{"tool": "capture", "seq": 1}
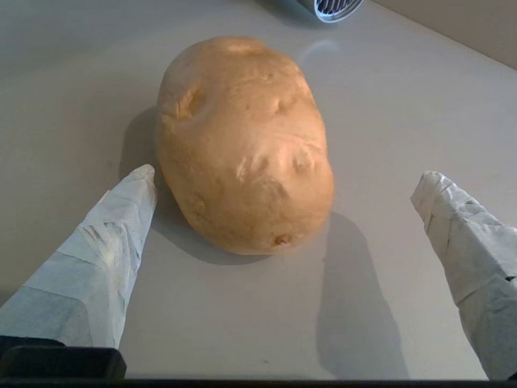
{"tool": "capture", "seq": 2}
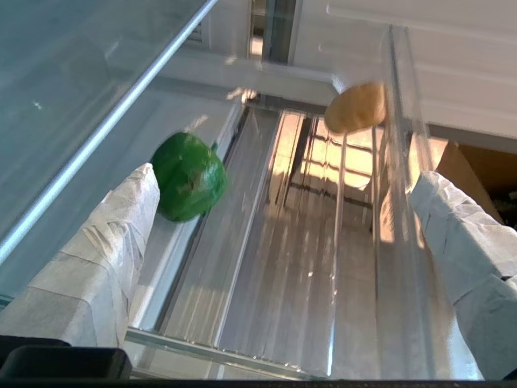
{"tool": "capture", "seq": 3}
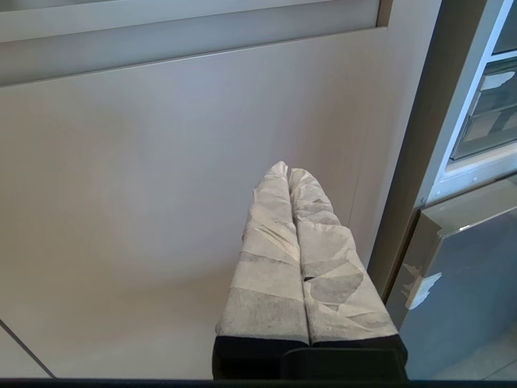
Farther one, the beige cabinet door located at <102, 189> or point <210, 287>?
point <210, 287>
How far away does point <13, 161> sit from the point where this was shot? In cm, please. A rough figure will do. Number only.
29
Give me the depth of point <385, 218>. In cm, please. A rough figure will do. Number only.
61
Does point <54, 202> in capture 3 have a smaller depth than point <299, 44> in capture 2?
Yes.
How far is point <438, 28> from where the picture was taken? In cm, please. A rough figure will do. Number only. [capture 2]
49
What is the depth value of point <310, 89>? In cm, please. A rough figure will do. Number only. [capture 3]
37
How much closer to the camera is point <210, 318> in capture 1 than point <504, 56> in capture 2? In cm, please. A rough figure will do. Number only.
41
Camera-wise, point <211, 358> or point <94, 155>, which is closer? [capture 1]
point <211, 358>
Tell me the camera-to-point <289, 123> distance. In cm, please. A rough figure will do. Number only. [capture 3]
39
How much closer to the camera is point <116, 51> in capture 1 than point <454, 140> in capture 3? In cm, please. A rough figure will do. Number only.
32
